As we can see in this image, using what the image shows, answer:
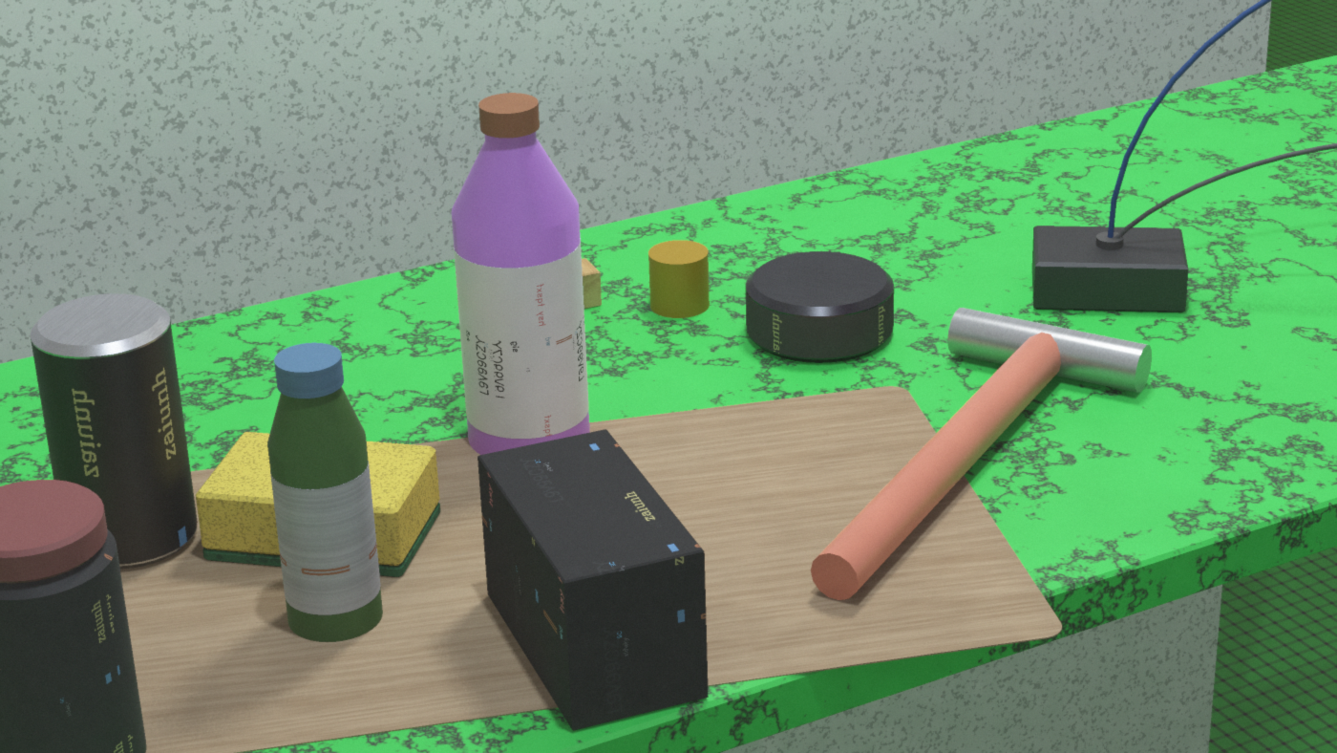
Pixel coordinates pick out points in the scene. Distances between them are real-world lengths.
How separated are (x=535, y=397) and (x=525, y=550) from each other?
0.197 meters

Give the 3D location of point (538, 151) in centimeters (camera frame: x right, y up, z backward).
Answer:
(-6.6, 11.3, -123.5)

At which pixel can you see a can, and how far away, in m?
(118,419), 1.162 m

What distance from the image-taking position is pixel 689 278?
56.34 inches

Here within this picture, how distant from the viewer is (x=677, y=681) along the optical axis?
1.076 meters

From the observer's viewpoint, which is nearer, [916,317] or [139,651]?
[139,651]

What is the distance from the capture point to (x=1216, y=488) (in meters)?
1.242

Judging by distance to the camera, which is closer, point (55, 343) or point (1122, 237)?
point (55, 343)

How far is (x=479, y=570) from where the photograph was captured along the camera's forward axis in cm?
119.1

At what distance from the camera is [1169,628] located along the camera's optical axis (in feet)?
7.359

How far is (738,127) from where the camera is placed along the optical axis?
5.926 feet

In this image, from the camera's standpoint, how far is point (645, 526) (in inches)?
42.20

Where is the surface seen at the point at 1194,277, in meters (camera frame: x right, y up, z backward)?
(0.316, 0.059, -1.471)

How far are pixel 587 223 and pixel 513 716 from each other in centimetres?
74.4

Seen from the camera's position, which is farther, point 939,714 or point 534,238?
point 939,714

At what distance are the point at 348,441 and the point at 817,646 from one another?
23.3 cm

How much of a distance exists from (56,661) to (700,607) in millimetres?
272

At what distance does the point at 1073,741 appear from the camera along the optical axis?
2242 millimetres
